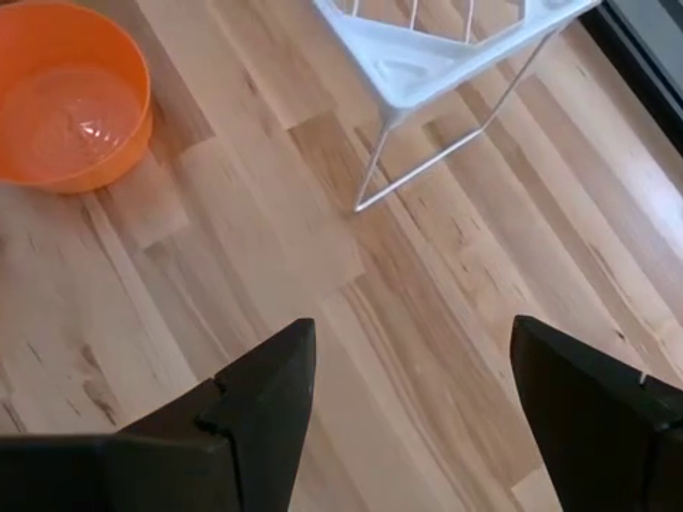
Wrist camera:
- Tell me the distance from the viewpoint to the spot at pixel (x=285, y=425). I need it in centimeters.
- That's 8.2 centimeters.
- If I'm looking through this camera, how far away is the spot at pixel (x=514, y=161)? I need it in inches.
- Depth: 13.6 inches.
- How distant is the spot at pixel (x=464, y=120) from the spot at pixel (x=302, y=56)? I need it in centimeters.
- Roughly 13.3 centimeters in a straight line.
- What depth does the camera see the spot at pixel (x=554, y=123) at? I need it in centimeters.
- Estimated at 35.8 centimeters.
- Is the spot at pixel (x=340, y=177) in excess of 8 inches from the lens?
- yes
